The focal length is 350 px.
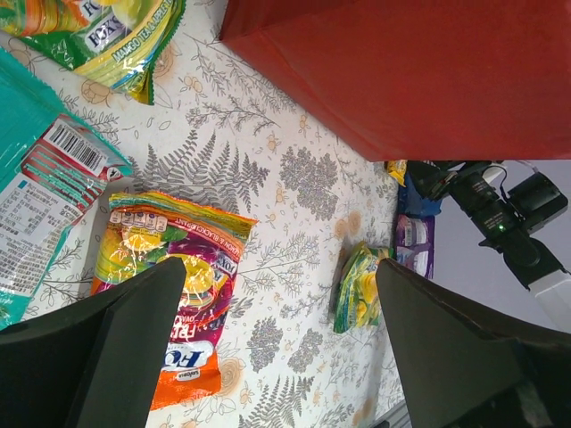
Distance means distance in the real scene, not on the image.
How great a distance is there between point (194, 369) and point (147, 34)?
0.899 ft

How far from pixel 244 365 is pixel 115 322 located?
1.046 ft

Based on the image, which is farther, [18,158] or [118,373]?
[18,158]

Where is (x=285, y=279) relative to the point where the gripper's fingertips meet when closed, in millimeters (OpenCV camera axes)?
(2, 55, 271)

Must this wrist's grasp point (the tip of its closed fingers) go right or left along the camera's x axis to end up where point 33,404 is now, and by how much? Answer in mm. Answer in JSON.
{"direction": "left", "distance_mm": 43}

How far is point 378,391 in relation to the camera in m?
0.665

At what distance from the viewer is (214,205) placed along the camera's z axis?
1.082 ft

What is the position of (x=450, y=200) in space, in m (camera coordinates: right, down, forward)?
(0.404, -0.047, 0.860)

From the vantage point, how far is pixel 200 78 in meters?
0.305

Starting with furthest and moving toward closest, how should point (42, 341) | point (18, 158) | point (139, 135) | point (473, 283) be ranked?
point (473, 283) > point (139, 135) > point (18, 158) > point (42, 341)

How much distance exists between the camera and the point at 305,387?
47.3 centimetres

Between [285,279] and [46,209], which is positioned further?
[285,279]

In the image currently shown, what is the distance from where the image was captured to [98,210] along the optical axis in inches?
9.81

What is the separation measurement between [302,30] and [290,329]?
0.331 m

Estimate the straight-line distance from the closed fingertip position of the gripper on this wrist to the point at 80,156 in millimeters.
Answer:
152

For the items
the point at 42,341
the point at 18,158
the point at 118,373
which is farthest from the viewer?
the point at 18,158

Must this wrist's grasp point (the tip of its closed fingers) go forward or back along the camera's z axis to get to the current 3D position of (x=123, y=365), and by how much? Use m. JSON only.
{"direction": "back", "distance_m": 0.055}

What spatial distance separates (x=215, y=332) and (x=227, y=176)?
14.6 cm

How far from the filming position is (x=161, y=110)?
0.920ft

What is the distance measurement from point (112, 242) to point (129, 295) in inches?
6.41

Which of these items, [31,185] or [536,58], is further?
[536,58]

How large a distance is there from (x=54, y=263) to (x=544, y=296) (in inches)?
23.17

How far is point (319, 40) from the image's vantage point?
268mm

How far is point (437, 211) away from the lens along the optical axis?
0.745 metres

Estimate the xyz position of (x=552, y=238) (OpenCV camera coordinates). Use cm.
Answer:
(56.4, 4.2, 73.0)

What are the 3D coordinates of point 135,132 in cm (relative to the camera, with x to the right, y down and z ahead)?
(-11.7, -6.7, 26.5)

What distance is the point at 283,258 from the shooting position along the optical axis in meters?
0.412
